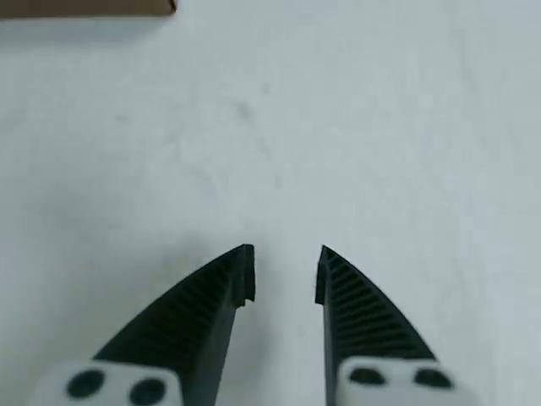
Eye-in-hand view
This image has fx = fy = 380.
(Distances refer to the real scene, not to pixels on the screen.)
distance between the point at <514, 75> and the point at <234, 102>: 15 centimeters
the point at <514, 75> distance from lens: 20 centimeters
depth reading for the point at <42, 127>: 20 centimeters
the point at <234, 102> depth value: 20 centimeters
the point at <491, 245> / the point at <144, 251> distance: 15 centimeters
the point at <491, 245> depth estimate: 17 centimeters
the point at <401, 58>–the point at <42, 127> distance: 19 centimeters
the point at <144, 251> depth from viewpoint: 17 centimeters
